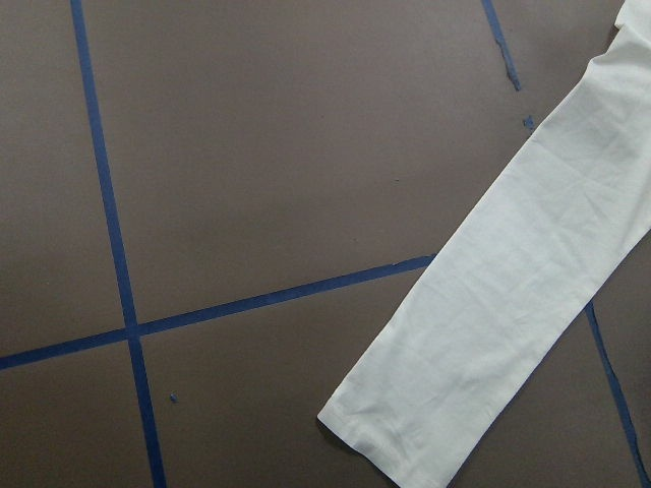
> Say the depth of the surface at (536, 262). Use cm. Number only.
43.8
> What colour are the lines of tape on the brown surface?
Dark blue
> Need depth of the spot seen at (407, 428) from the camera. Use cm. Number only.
40.1
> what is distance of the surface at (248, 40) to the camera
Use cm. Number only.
45.7
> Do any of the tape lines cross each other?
Yes, two of the tape lines cross on the left side.
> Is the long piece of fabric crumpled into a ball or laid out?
Laid out mostly flat
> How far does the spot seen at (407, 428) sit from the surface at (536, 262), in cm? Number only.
19.1
